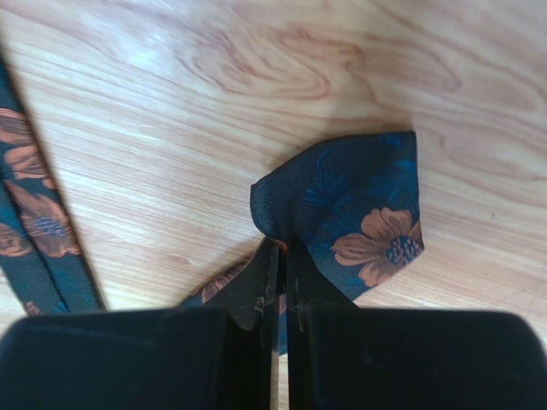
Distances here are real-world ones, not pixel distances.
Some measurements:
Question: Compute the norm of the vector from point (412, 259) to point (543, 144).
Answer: It comes to 6.2cm.

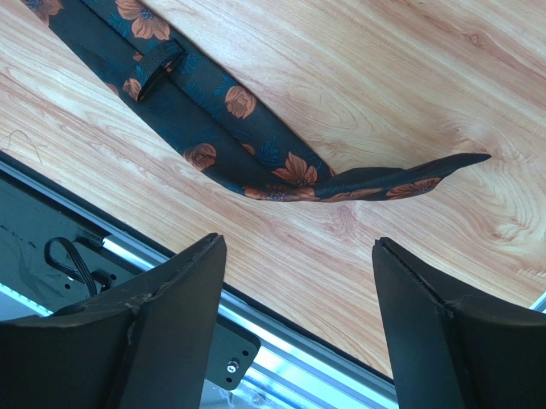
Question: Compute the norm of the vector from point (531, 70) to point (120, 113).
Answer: It comes to 29.5cm.

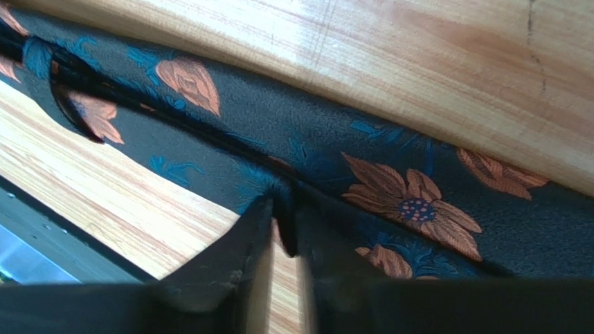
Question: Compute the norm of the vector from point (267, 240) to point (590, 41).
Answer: It comes to 8.9cm.

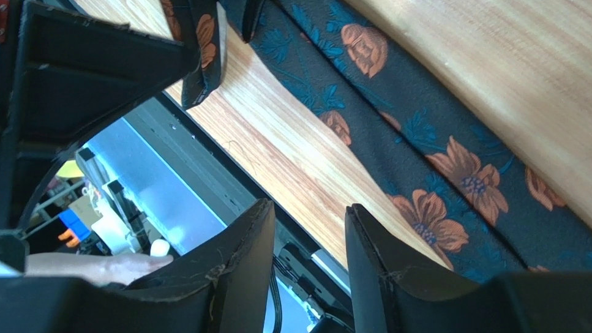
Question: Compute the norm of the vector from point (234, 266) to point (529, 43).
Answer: It comes to 11.1cm.

